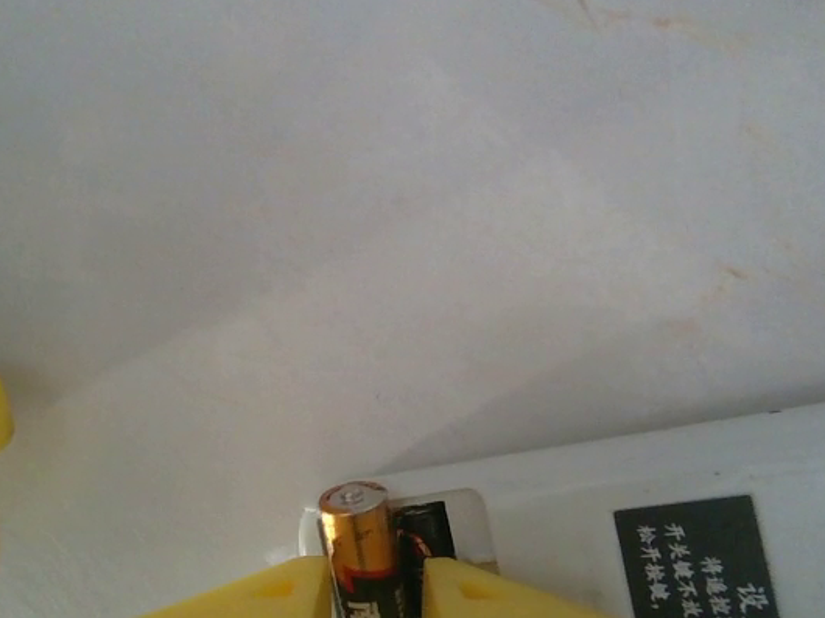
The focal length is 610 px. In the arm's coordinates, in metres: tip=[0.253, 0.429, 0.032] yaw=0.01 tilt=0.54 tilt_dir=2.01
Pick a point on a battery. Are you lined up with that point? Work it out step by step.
Battery: pixel (360, 562)
Going straight down, the gripper lands at: (377, 587)
Error right in the picture ~ -0.001 m
Error up in the picture ~ 0.005 m
Picture right, in the arm's axes = (cos(yaw), sin(yaw)) = (cos(0.01), sin(0.01)) = (1.000, 0.010)
Picture up, in the arm's axes = (-sin(yaw), cos(yaw)) = (-0.010, 1.000)
Move = error right * picture right + error up * picture up = -0.001 * (1.000, 0.010) + 0.005 * (-0.010, 1.000) = (-0.001, 0.005) m
Goal = tip + move = (0.253, 0.429) + (-0.001, 0.005) = (0.252, 0.434) m
Distance to move = sqrt((-0.001)**2 + 0.005**2) = 0.005 m
Lined up (within 0.02 m)? 0.005 < 0.02, so yes
